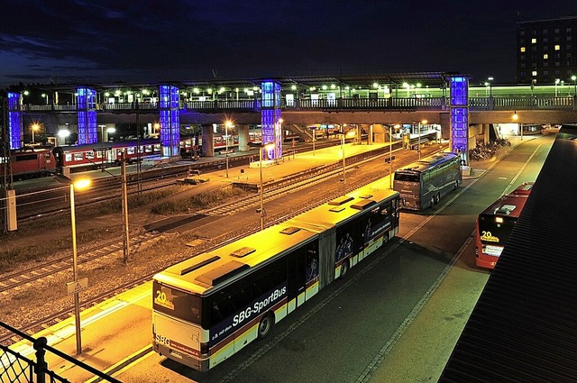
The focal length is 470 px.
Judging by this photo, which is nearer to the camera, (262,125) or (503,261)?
(503,261)

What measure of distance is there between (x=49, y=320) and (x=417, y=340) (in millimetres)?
12065

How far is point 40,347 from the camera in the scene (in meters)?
4.91

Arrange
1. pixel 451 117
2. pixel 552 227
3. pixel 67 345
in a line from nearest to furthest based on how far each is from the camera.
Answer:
pixel 552 227 < pixel 67 345 < pixel 451 117

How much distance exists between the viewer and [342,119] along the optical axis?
59875 mm

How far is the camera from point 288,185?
145ft

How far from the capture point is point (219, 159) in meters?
66.0

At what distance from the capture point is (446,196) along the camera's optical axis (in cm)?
3772

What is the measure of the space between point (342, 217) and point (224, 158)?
49.4m

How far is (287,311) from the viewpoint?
50.5ft

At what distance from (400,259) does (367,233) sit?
2093 millimetres

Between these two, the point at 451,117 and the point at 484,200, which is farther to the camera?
the point at 451,117

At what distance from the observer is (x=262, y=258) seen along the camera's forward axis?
14398mm

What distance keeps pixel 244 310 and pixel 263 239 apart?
11.5ft

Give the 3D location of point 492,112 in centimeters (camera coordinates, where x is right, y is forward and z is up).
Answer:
(2164, 5009, 841)

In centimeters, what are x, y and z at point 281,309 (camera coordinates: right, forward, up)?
(-22, 1507, -377)

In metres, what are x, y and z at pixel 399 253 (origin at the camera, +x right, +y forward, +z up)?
(5.29, 22.47, -2.96)

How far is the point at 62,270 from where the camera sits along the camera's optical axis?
20.8 meters

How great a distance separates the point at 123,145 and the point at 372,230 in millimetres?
47016

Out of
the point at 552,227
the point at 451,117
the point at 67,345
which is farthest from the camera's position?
the point at 451,117

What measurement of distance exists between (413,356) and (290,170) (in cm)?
3937

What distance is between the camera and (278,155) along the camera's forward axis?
195 ft

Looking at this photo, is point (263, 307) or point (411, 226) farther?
point (411, 226)
